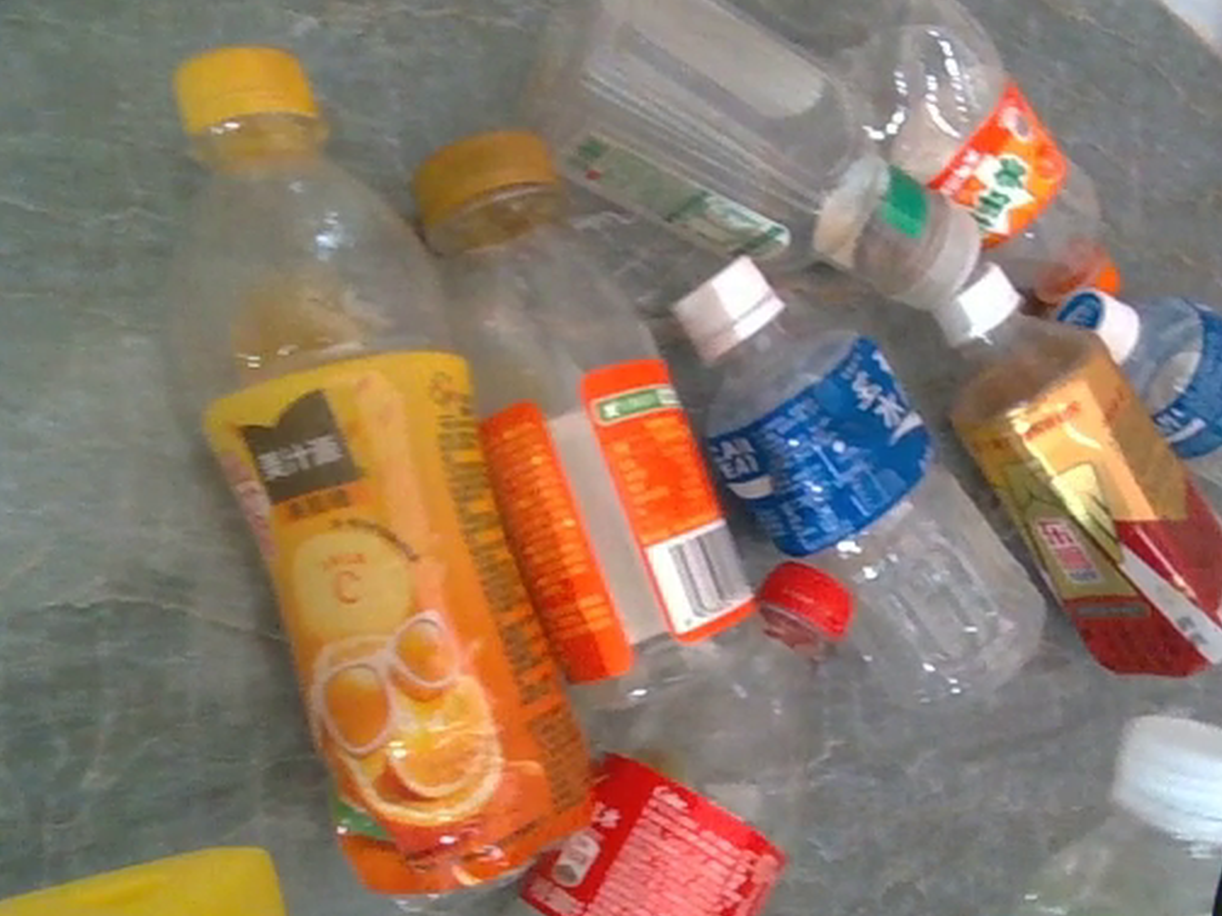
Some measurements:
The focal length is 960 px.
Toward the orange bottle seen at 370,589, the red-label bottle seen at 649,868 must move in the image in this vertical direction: up.
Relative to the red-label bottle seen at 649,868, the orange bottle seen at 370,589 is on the left in the image.
